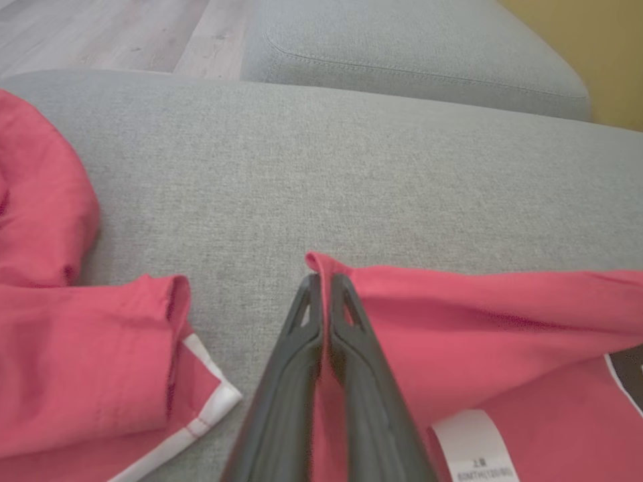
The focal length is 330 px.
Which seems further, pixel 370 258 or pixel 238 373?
pixel 370 258

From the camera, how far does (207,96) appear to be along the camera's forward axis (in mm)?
259

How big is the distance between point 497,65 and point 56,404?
0.598 m

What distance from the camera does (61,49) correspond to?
103.3 centimetres

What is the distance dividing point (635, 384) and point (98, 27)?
1633 millimetres

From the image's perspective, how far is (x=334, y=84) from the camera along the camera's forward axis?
0.444 meters

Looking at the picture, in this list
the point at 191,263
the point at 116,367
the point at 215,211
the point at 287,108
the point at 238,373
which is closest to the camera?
the point at 116,367

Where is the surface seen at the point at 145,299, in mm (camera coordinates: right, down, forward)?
(-59, 20, 109)

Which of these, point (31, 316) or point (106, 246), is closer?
point (31, 316)

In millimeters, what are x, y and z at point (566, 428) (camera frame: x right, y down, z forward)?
(94, 72, 118)

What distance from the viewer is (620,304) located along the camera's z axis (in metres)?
0.121

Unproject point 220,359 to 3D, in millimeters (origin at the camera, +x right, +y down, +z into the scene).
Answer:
(-39, 46, 124)

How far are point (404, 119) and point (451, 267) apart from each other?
0.158m

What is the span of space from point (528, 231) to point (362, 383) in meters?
0.172

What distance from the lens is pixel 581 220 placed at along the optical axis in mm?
203

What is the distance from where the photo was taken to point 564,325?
0.123 meters

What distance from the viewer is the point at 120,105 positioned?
0.773 ft

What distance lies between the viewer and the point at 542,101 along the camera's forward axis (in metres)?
0.492

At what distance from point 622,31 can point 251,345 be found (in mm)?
757

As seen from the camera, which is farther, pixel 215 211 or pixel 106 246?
pixel 215 211

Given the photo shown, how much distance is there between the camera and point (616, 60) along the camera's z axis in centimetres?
52.5

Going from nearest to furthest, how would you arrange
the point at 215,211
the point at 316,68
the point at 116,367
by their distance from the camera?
the point at 116,367, the point at 215,211, the point at 316,68

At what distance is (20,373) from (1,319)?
0.019 meters
